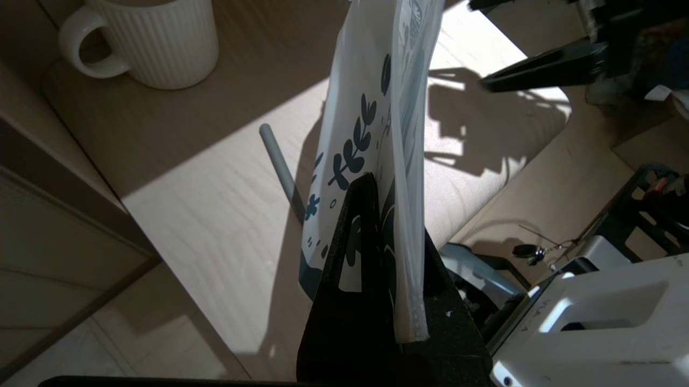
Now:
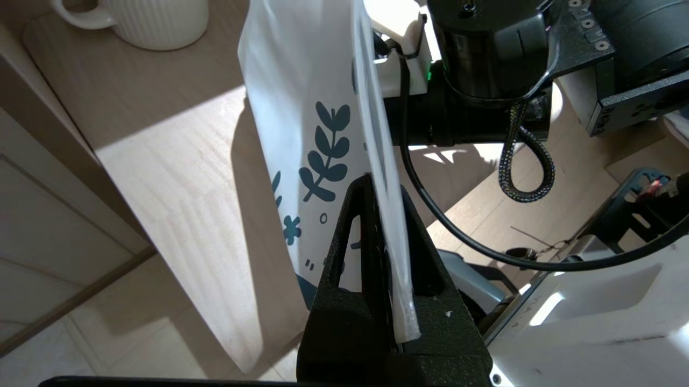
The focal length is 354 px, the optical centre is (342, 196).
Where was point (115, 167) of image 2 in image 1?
[142, 214]
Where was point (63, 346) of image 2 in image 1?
[89, 346]
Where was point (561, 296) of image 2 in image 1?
[569, 302]
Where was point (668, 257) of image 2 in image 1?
[674, 274]
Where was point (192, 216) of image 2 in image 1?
[218, 258]
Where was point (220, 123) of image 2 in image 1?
[237, 162]
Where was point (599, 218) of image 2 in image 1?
[608, 217]
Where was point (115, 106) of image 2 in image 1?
[136, 151]
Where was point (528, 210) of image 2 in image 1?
[533, 195]
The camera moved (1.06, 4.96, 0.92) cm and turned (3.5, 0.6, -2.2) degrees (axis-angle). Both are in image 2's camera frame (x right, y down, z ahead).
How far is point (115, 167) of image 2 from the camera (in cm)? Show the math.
Match in image 1: (142, 214)
Lens distortion: small
With the camera's turn undone = (142, 214) rotated by (-3.5, -0.6, 2.2) degrees = (135, 228)
Parallax in y = 228 - 167 = 61 px
Pixels from centre = 228 - 196 = 32 px
Depth = (focal length × move down - pixels from centre × move ahead) / parallax = (354 × 4.96 - 32 × 0.92) / 61 = (1755.84 - 29.44) / 61 = 1726.4 / 61 = 28.3 cm
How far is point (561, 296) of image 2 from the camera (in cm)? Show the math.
Match in image 1: (569, 302)
Lens distortion: small
With the camera's turn undone = (569, 302) rotated by (-3.5, -0.6, 2.2) degrees = (564, 334)
Parallax in y = 334 - 296 = 38 px
Pixels from centre = 334 - 196 = 138 px
Depth = (focal length × move down - pixels from centre × move ahead) / parallax = (354 × 4.96 - 138 × 0.92) / 38 = (1755.84 - 126.96) / 38 = 1628.88 / 38 = 42.9 cm
